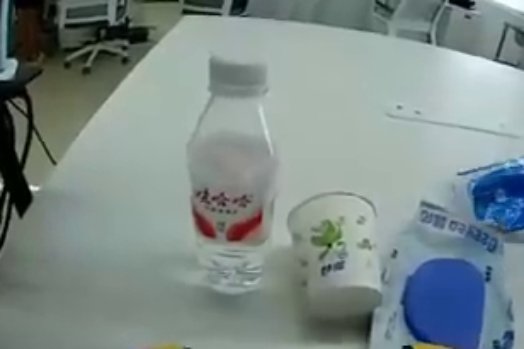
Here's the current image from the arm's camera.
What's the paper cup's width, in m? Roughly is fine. 0.05 meters
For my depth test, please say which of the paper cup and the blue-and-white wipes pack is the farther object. the blue-and-white wipes pack
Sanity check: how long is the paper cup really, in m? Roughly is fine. 0.09 meters
